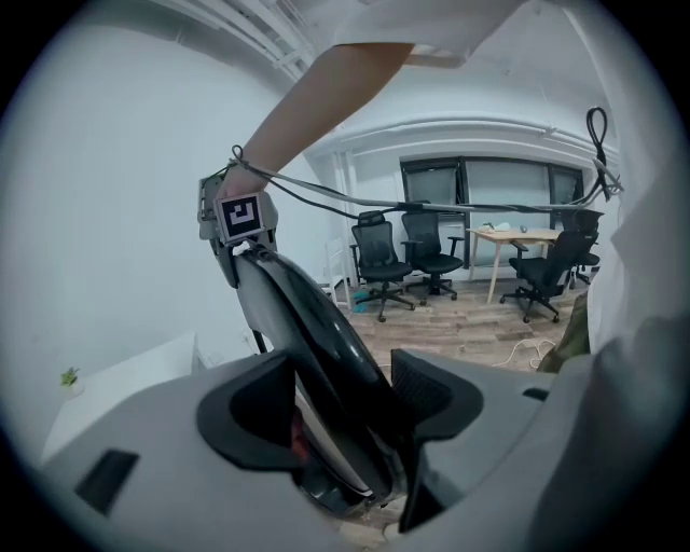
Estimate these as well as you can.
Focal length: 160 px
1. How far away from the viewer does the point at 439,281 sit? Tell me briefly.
Its depth is about 1.89 meters.
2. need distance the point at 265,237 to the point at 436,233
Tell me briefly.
It's about 2.27 meters.
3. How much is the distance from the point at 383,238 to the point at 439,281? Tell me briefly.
Roughly 0.91 meters.
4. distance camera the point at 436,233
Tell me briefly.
The point at 436,233 sits about 1.97 meters away.
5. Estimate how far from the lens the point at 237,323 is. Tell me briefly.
Somewhere near 1.00 meters.
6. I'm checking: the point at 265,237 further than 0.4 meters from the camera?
No.
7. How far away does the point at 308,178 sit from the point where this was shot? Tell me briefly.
It's about 1.95 meters away.
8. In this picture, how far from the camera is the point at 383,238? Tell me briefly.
It's roughly 2.02 meters from the lens.
